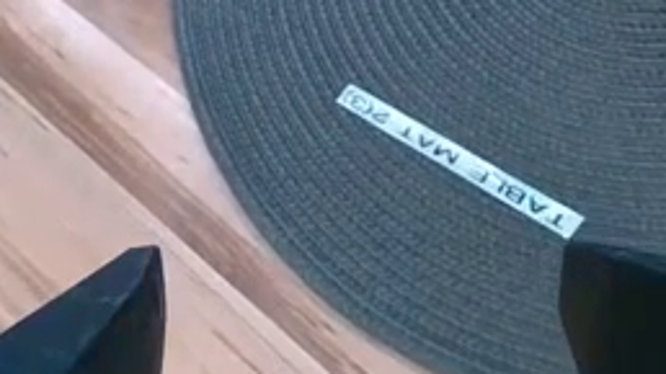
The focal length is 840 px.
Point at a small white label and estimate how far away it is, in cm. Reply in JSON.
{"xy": [357, 99], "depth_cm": 31.9}
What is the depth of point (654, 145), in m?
0.28
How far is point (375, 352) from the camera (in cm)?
29.3
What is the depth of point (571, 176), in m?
0.29
